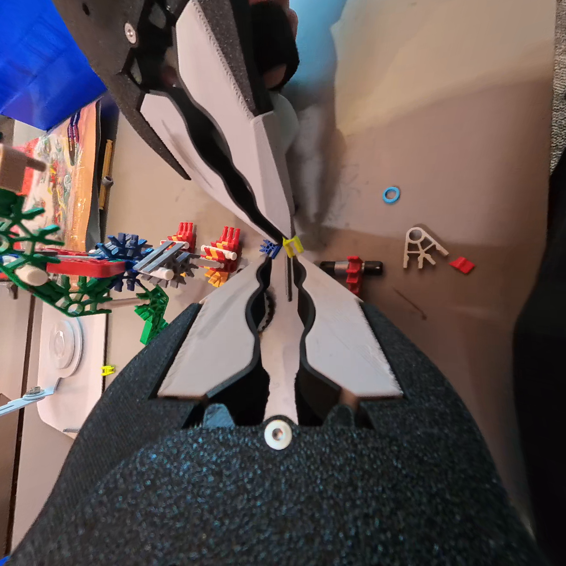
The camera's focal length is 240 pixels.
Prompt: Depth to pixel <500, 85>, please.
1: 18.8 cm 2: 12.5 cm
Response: 2: 12.5 cm

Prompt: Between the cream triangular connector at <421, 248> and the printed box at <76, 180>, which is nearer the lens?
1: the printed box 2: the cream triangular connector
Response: 2: the cream triangular connector

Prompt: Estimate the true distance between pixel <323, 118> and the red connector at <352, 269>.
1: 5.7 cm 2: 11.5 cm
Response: 2: 11.5 cm

